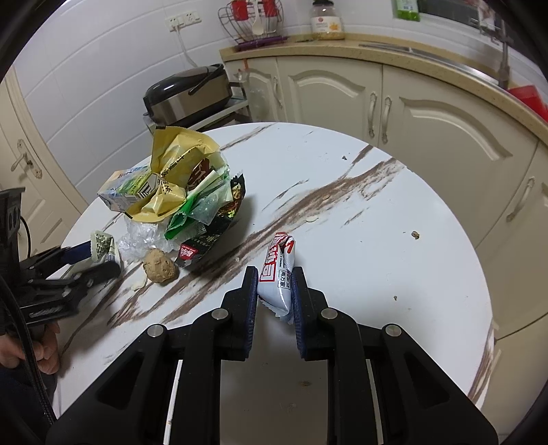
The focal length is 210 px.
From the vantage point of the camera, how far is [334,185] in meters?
0.185

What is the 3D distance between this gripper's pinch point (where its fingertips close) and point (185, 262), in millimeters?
65

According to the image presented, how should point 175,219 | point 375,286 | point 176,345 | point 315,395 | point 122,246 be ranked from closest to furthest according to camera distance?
point 176,345, point 315,395, point 375,286, point 175,219, point 122,246

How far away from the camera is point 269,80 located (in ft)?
2.320

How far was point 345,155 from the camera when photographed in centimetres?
21.2

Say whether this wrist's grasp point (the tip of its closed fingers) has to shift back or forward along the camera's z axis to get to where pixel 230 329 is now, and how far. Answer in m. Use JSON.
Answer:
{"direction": "back", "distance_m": 0.060}

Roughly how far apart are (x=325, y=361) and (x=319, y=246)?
0.079 metres

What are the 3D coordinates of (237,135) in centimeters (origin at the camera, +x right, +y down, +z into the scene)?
(-5.0, -12.5, 28.9)

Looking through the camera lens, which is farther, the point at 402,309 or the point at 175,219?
the point at 175,219

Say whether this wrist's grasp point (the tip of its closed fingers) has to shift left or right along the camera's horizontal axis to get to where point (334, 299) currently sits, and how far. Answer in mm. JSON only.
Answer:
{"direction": "right", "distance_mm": 38}

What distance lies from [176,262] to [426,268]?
185 millimetres

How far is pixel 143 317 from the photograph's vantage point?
13.3cm

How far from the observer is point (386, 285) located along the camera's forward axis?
0.118 meters

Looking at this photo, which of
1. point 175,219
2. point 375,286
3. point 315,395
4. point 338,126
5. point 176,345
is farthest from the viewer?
point 338,126

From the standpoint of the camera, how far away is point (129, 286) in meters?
0.154

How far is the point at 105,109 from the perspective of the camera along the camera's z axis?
2.077 feet

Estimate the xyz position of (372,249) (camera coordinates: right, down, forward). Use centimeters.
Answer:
(7.1, 2.0, 13.7)

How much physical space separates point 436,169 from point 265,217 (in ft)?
1.625

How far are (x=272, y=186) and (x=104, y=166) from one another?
103.1 centimetres

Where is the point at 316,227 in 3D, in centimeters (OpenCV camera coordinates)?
(3.4, 0.5, 15.9)

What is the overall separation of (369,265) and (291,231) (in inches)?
2.50

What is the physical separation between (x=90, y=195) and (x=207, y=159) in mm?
1087

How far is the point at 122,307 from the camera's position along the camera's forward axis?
140 millimetres

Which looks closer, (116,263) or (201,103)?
(116,263)

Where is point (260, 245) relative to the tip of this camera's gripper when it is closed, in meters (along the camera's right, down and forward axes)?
(-0.010, -0.018, 0.030)

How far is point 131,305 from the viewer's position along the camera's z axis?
0.141 m

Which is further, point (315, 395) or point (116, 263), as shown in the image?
point (116, 263)
